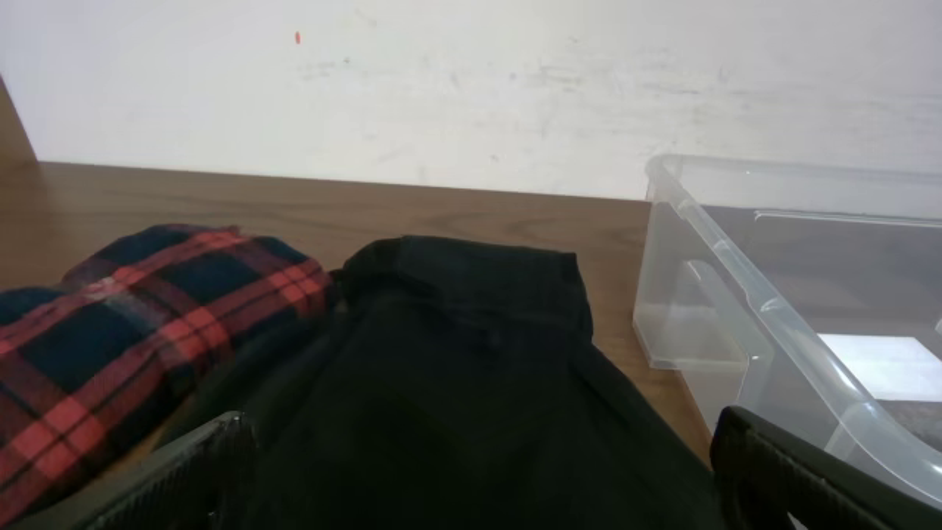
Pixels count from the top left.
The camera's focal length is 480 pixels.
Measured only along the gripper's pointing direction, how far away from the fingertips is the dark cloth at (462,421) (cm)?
roughly 11.8 cm
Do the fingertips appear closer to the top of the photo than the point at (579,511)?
yes
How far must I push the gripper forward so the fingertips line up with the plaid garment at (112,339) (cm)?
roughly 15.0 cm
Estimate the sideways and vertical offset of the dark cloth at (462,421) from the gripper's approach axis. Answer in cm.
0.6 cm left and 11.1 cm down
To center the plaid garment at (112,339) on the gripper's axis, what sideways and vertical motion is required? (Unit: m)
0.204 m left and 0.082 m down
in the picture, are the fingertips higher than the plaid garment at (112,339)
no
